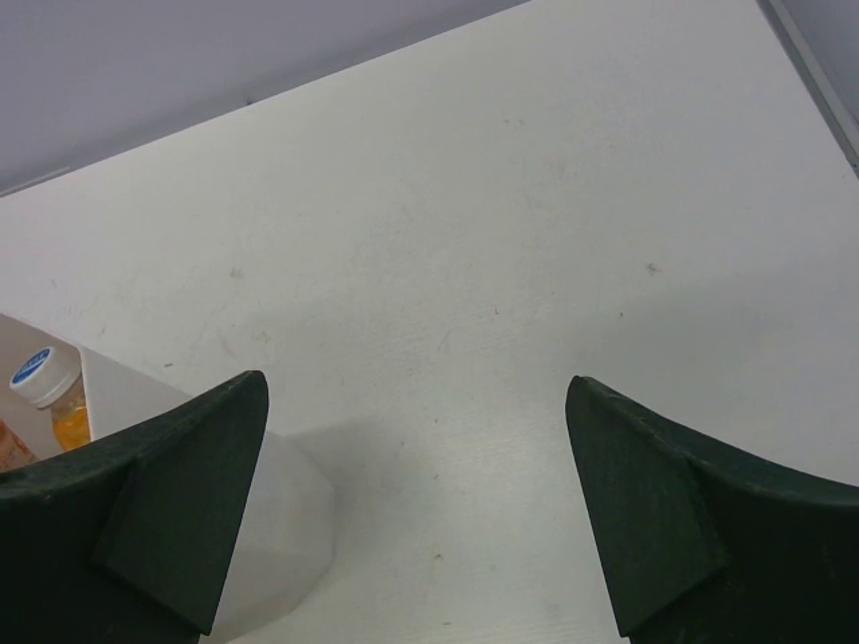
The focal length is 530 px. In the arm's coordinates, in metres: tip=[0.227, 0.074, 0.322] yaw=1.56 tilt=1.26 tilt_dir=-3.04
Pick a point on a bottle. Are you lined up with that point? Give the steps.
Bottle: at (48, 381)
Where the gripper would land if lowered straight down: (540, 479)
Offset right in the picture ~ -0.234 m
Offset up in the picture ~ 0.034 m
Picture right, in the arm's axes = (cos(yaw), sin(yaw)) = (cos(1.56), sin(1.56)) = (0.011, 1.000)
Picture up, in the arm's axes = (-sin(yaw), cos(yaw)) = (-1.000, 0.011)
Move = offset right * picture right + offset up * picture up = -0.234 * (0.011, 1.000) + 0.034 * (-1.000, 0.011) = (-0.037, -0.234) m
Target = tip + move = (0.227, 0.074) + (-0.037, -0.234) = (0.190, -0.160) m
Distance to move = sqrt((-0.037)**2 + (-0.234)**2) = 0.237 m
Lined up (within 0.02 m)? 0.237 >= 0.02, so no
